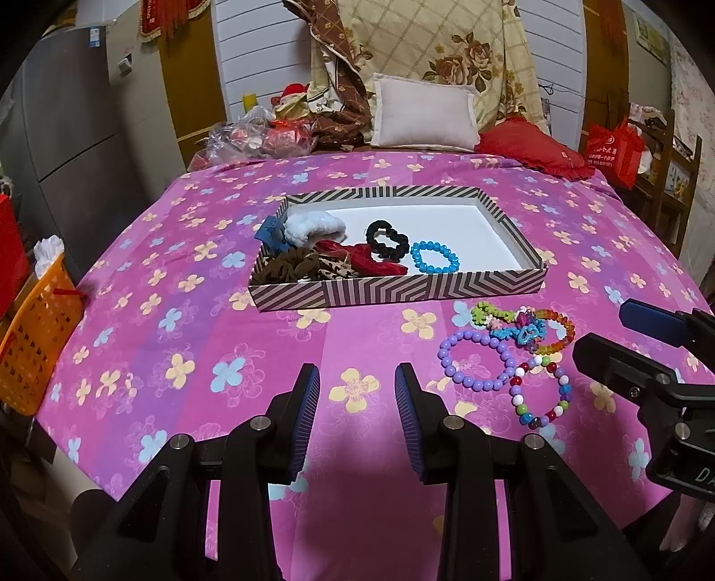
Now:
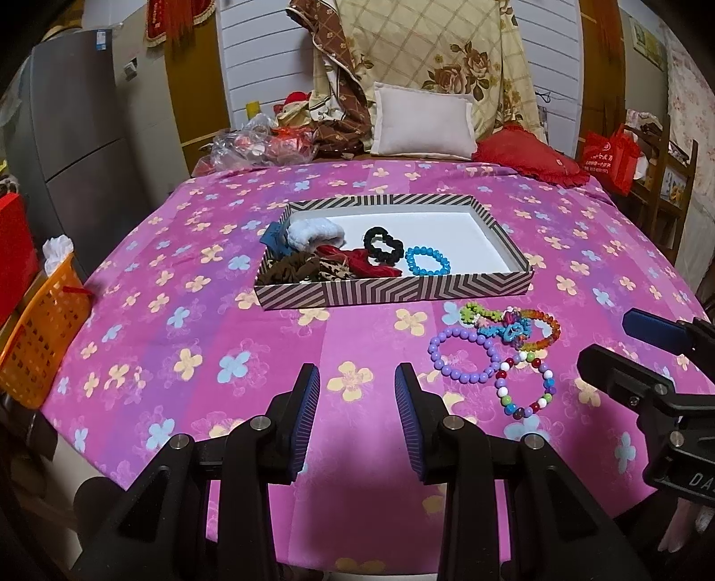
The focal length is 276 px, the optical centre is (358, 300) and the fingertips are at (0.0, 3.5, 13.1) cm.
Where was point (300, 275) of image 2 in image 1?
[298, 274]
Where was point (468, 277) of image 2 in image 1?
[479, 275]
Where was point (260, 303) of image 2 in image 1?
[255, 304]
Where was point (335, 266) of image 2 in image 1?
[336, 263]
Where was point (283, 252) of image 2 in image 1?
[280, 248]
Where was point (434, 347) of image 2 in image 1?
[445, 352]
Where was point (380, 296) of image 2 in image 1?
[386, 295]
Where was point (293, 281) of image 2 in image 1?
[291, 280]
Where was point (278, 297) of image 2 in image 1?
[274, 298]
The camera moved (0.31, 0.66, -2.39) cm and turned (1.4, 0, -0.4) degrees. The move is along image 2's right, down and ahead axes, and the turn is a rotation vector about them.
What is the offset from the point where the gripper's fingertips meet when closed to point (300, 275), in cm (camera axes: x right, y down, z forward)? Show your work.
Match in image 1: (298, 274)
Lens distortion: small
Corrected for the turn = (298, 274) rotated by (-1.4, 0, 0.4) degrees = (298, 280)
Disparity in y = 280 − 275 = 5 px, too small to triangulate
Depth by eye ≈ 30.7 cm
Right of the camera = (x − centre x) × depth ÷ focal length = (300 − 358) × 30.7 ÷ 276 = -6.5 cm
Down from the camera = (y − centre y) × depth ÷ focal length = (275 − 300) × 30.7 ÷ 276 = -2.8 cm
Offset = (right, down, depth) − fingertips = (-6.5, -2.8, 30.7) − (0.0, 3.5, 13.1) = (-6.5, -6.3, 17.6) cm
Would the fingertips close on that exact spot? no
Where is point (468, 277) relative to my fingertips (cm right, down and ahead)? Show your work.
Match in image 1: (479, 275)
Lens distortion: too large to triangulate
Depth by eye ≈ 28.1 cm
Right of the camera ≈ 11.9 cm
Down from the camera ≈ -2.4 cm
Offset = (right, down, depth) − fingertips = (11.9, -2.4, 28.1) − (0.0, 3.5, 13.1) = (11.9, -5.9, 15.0) cm
Would the fingertips close on that exact spot? no
